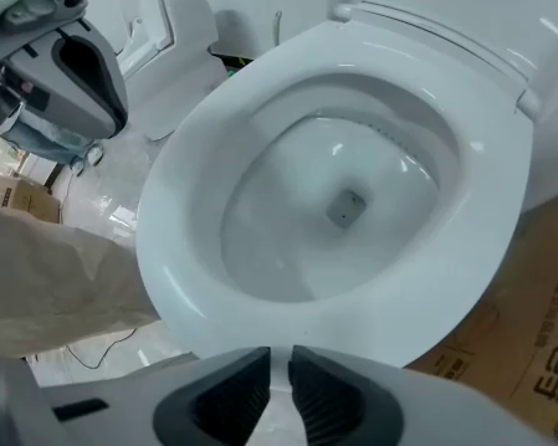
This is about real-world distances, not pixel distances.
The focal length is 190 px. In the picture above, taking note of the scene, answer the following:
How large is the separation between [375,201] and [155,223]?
0.386 metres

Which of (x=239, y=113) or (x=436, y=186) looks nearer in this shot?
(x=239, y=113)

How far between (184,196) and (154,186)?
0.107 ft

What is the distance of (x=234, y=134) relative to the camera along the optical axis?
0.699ft

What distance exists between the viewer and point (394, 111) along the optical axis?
9.60 inches

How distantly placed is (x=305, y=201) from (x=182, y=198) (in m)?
0.268

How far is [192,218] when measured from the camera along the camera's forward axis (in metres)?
0.163

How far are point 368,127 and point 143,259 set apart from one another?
394 mm

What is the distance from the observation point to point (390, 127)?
28.0 cm

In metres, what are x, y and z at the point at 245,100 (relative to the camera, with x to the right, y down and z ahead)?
(-0.039, -0.147, 0.207)

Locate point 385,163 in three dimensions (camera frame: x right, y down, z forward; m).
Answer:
(0.202, -0.120, 0.329)

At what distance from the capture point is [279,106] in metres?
0.243

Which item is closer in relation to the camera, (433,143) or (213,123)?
(213,123)

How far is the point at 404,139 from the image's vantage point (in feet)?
0.903

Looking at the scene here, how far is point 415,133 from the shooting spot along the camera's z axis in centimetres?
24.2

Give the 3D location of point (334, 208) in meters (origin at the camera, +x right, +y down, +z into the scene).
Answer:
(0.137, -0.039, 0.451)

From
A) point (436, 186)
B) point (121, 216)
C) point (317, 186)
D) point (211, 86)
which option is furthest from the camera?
point (211, 86)

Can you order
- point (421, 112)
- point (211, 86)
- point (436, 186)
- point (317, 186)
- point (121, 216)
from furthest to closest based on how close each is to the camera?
point (211, 86)
point (121, 216)
point (317, 186)
point (436, 186)
point (421, 112)

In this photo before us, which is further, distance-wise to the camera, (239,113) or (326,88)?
(326,88)

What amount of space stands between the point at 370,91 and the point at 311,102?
90 millimetres

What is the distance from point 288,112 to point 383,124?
16.7cm

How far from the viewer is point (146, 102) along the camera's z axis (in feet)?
2.405

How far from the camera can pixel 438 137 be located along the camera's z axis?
0.196m
